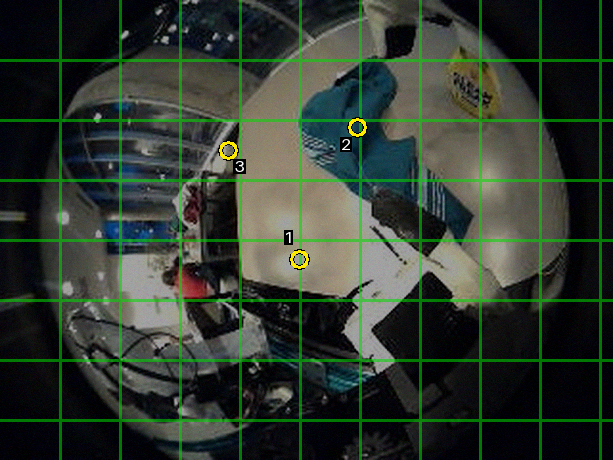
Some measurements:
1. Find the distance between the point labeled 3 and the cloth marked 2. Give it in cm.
approx. 214.6 cm
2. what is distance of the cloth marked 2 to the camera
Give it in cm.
approx. 18.0 cm
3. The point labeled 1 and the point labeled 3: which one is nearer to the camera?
the point labeled 1
